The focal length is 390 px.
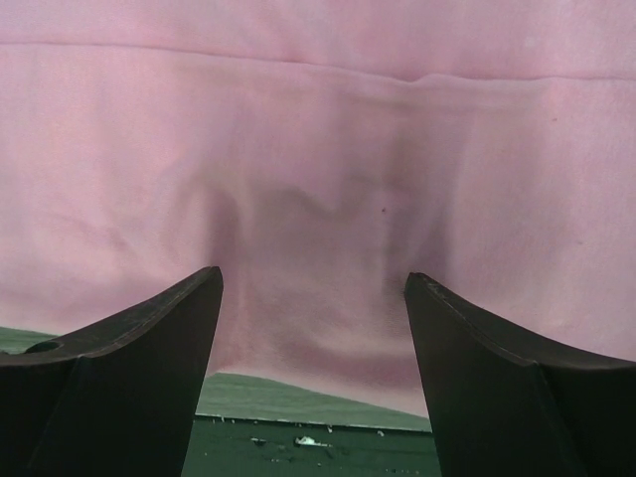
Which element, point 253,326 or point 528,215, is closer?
point 528,215

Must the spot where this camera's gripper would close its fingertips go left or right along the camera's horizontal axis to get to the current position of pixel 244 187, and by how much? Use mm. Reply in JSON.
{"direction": "left", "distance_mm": 27}

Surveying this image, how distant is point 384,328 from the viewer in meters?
0.16

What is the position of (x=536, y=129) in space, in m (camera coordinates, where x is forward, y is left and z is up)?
(0.134, -0.075, 0.038)

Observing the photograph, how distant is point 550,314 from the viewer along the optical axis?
0.479 feet

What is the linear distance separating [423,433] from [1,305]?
0.21m

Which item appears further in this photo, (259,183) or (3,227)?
(3,227)

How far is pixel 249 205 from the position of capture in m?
0.16

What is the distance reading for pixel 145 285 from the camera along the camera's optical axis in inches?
6.73

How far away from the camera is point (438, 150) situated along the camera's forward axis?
0.14 metres

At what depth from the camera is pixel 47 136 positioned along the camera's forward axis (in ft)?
0.54

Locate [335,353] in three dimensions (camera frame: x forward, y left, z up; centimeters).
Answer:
(16.3, -0.7, -4.8)

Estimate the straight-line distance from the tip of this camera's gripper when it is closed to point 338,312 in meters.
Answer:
0.02

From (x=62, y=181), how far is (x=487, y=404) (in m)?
0.18

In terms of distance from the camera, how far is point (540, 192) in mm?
138

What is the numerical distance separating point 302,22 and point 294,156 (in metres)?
0.05

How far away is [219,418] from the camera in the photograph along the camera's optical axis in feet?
0.59

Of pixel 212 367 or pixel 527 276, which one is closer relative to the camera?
pixel 527 276

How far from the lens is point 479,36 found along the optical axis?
131 mm

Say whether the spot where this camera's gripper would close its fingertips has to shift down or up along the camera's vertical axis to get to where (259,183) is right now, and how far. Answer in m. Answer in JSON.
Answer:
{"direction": "up", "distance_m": 0.039}

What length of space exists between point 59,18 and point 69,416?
15.9cm

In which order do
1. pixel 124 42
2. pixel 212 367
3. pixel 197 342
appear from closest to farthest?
pixel 197 342, pixel 124 42, pixel 212 367

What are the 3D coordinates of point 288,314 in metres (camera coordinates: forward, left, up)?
(0.162, 0.013, -0.032)

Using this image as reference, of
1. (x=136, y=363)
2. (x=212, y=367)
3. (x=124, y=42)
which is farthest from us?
(x=212, y=367)

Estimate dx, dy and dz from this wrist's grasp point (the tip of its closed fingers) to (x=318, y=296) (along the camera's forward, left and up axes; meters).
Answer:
(0.009, -0.002, -0.006)

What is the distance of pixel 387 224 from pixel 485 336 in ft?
0.22
